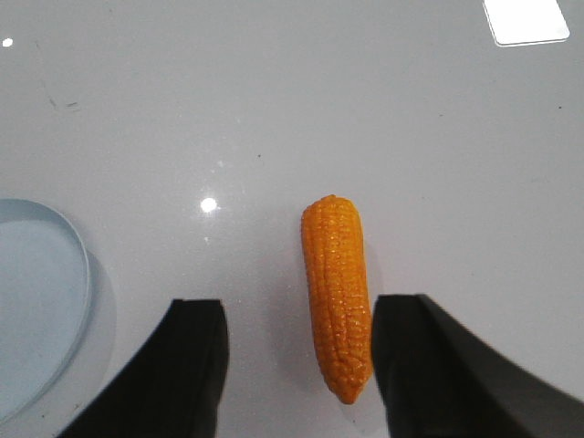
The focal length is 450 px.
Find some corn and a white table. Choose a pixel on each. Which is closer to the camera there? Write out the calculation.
Corn: pixel (338, 297), depth ≈ 28.0 cm
White table: pixel (274, 109), depth ≈ 41.5 cm
Compare the depths: 28.0 < 41.5
Closer to the camera: corn
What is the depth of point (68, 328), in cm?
33.5
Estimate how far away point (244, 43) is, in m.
0.46
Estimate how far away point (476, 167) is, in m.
0.37
